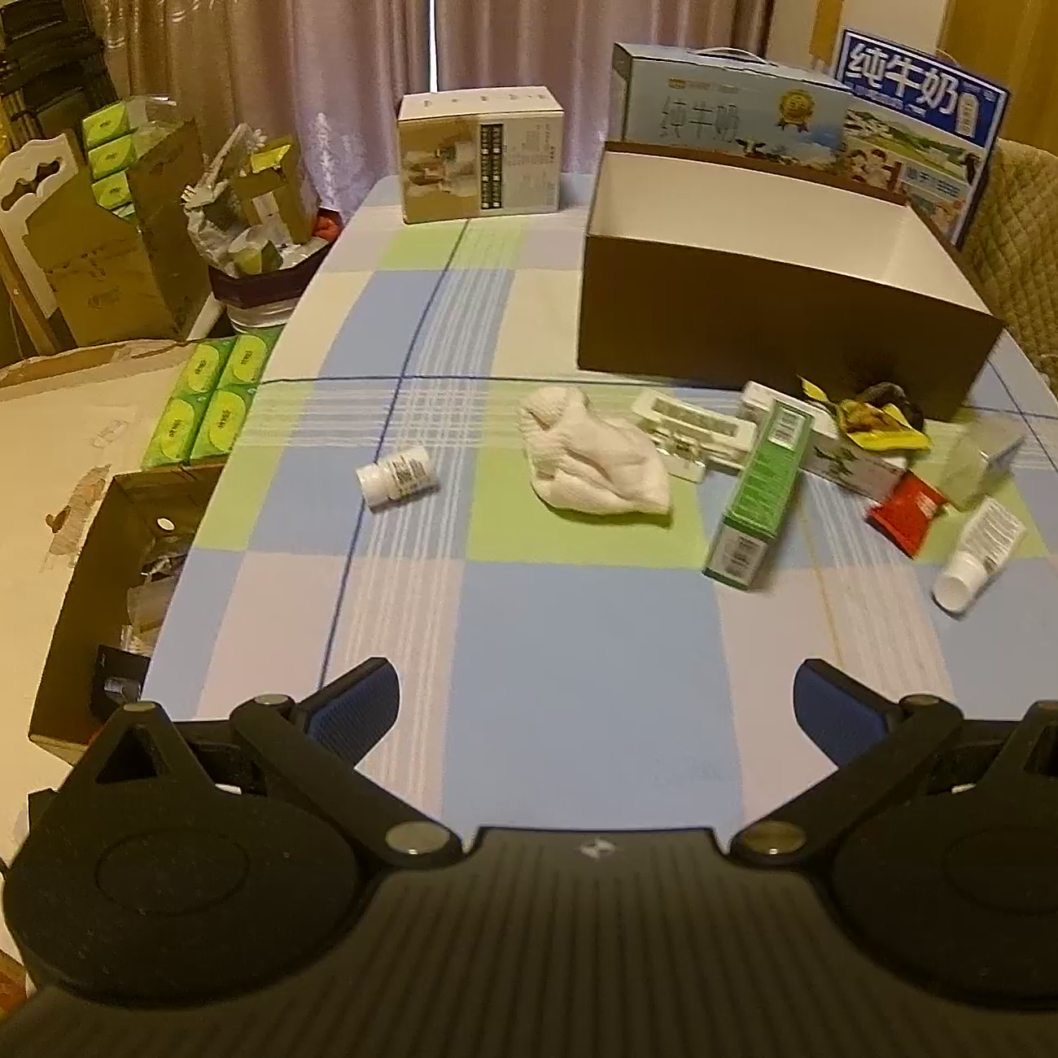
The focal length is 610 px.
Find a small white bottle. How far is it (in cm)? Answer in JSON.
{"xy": [407, 472], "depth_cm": 36.5}
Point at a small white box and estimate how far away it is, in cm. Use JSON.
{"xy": [832, 456], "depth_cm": 40.7}
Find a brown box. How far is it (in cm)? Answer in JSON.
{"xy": [723, 269], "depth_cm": 39.2}
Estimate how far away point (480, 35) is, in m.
1.124
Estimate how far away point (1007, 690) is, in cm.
31.9
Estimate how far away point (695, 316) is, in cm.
42.6
